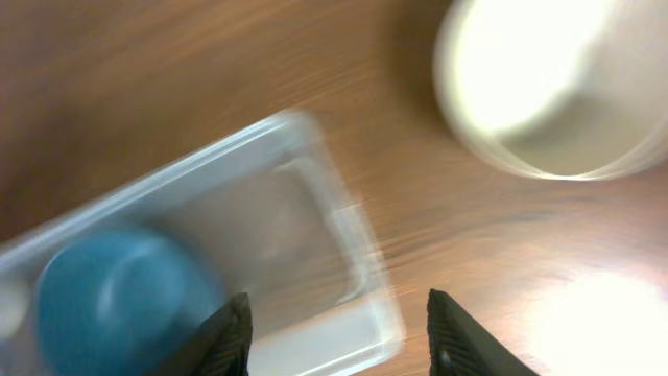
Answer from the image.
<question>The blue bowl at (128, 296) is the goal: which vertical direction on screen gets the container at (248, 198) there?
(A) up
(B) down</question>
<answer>(B)</answer>
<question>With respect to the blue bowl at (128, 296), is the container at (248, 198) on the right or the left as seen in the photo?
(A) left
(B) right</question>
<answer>(B)</answer>
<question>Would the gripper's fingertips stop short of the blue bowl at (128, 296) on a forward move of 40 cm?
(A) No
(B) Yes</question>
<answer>(A)</answer>
